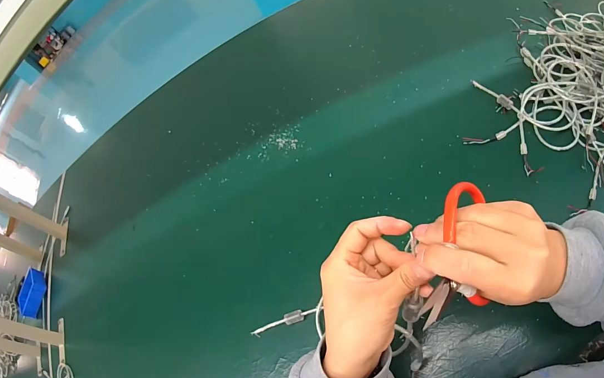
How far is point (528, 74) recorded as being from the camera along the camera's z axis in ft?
1.539

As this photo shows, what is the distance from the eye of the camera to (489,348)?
329mm

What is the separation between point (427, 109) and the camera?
518 millimetres

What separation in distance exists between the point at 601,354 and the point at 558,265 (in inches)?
9.43

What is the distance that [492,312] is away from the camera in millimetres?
351

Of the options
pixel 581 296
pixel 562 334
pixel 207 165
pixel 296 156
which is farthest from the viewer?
pixel 207 165

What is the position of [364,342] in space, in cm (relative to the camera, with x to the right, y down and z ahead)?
(4.4, 10.9, 22.6)

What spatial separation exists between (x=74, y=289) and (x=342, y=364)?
0.814 meters

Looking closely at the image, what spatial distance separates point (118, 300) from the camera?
63.1cm

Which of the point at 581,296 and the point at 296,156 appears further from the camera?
the point at 296,156

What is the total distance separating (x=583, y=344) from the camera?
273 millimetres

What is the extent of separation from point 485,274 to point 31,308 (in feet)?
3.862

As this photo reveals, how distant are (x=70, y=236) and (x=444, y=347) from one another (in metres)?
0.988

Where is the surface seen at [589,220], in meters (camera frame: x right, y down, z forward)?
(0.247, 0.021, 0.219)

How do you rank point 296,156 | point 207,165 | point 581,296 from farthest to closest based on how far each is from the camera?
point 207,165, point 296,156, point 581,296

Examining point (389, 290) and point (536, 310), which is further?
point (536, 310)

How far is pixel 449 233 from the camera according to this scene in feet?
0.664

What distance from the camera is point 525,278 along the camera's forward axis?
0.163m

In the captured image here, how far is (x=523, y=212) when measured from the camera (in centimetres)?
18.5

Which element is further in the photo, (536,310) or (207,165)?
(207,165)

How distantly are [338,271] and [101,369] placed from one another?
2.156 feet

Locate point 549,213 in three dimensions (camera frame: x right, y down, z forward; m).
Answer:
(0.320, 0.026, 0.362)

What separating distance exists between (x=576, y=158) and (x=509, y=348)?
0.287 meters
